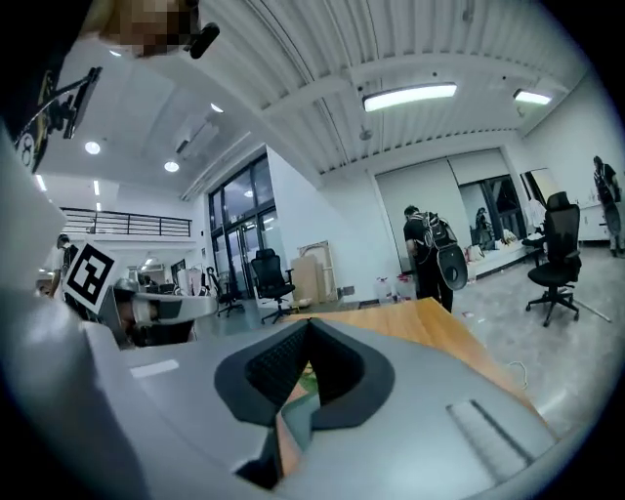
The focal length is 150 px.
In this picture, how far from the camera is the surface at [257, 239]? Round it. Roughly 166 inches.
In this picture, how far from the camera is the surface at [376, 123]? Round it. Roughly 70 inches.
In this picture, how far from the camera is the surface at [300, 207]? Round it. Roughly 130 inches.
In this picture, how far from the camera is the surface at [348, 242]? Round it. Roughly 115 inches.
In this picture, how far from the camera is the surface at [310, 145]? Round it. Roughly 83 inches.
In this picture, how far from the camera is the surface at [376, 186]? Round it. Roughly 106 inches.
